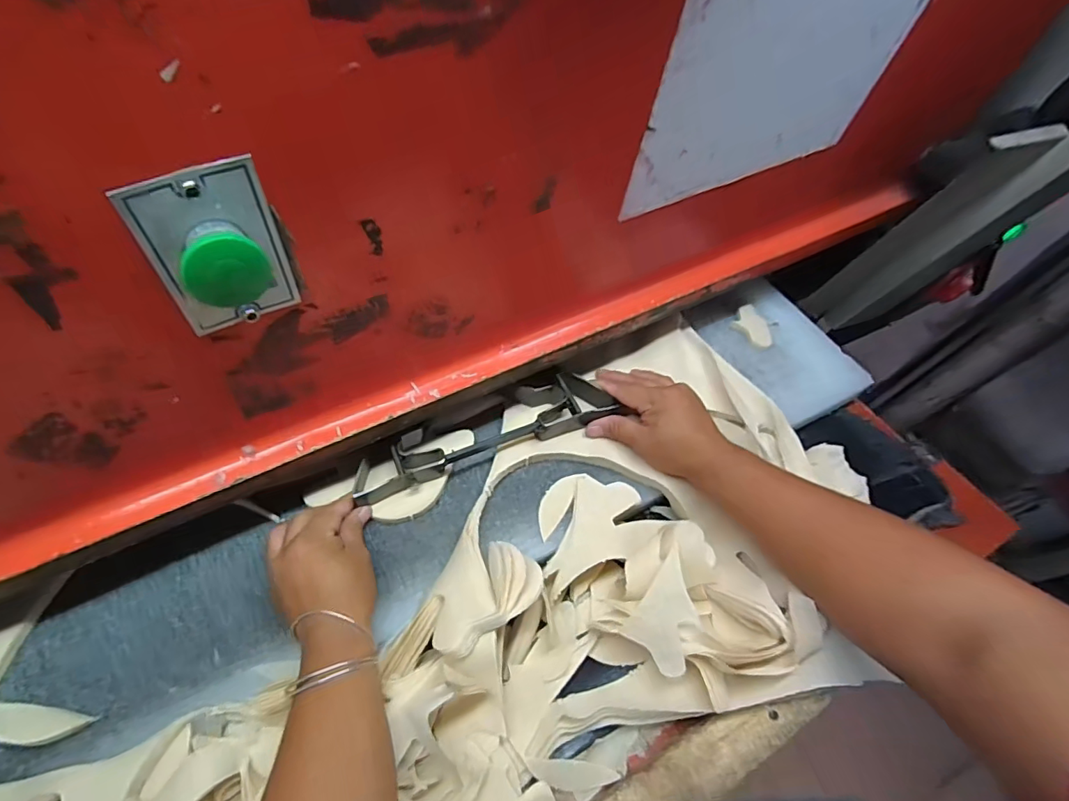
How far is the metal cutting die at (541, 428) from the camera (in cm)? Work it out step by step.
Edges: (352, 496), (618, 401)
Actual size ≈ 26.9 cm
Size in the image = sqrt((618 - 352)^2 + (496 - 401)^2) = 282 px
Focal length ≈ 510 px
Depth = focal length * actual size / size in the image = 510 * 26.9 / 282 = 48.6 cm
